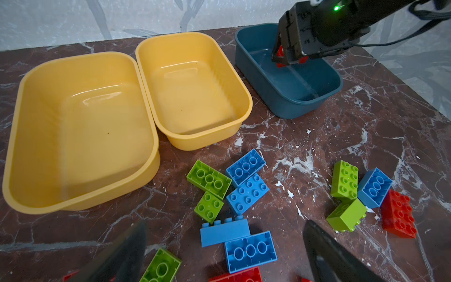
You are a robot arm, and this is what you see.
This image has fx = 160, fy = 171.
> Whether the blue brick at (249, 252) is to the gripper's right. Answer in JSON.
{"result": true}
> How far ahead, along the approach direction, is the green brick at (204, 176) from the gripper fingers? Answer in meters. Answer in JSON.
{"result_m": 0.136}
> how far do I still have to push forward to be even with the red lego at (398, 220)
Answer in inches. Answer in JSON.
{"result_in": 4.1}
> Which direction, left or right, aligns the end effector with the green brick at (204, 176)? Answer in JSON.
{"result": "left"}
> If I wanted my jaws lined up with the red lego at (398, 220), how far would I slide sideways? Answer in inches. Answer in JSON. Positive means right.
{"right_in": 10.9}
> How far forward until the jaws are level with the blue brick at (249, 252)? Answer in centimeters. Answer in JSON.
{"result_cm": 6.3}
